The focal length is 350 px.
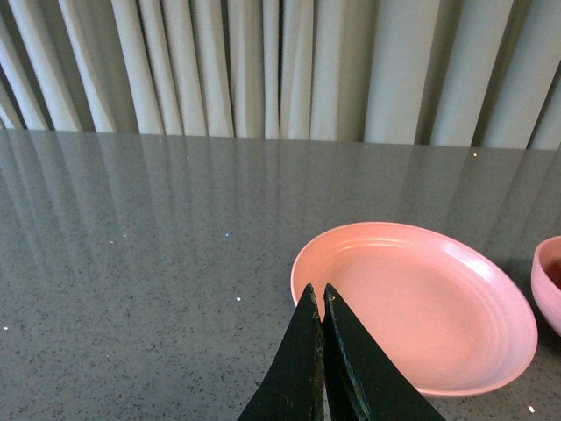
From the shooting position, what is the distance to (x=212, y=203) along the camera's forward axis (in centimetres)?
47.3

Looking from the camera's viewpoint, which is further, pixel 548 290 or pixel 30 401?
pixel 548 290

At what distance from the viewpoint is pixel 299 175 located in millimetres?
554

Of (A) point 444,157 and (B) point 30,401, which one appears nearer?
(B) point 30,401

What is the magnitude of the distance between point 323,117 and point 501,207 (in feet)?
1.10

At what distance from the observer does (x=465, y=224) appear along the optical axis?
43.8cm

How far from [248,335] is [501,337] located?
19.9cm

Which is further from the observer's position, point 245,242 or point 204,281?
point 245,242

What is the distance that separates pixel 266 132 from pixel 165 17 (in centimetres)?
26.0

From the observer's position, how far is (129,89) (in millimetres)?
671

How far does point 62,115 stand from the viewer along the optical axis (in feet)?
2.27

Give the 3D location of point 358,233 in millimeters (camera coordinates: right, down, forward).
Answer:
(83, 19, 374)

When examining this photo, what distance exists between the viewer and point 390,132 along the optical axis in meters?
0.67

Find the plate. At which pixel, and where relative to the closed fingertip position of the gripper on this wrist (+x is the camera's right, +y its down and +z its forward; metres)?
(421, 306), offset (0.116, 0.059, 0.207)

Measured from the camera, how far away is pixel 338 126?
67.9cm

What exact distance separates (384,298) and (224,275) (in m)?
0.15

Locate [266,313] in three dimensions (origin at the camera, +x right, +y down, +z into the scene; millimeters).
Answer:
(-12, 85, 303)

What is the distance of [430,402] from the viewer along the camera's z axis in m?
0.24
